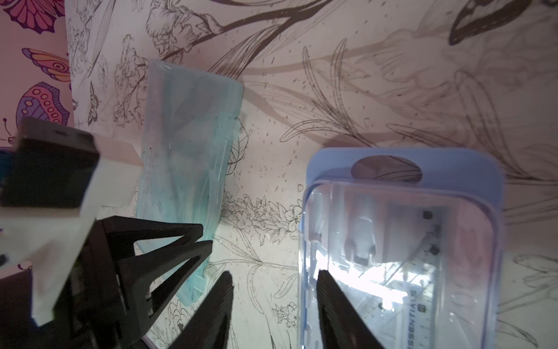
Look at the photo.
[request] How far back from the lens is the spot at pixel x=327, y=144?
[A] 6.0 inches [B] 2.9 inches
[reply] A
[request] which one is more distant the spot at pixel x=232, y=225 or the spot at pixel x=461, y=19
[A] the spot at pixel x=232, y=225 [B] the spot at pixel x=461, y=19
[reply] A
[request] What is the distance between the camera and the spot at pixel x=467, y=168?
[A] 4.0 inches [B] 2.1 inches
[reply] A
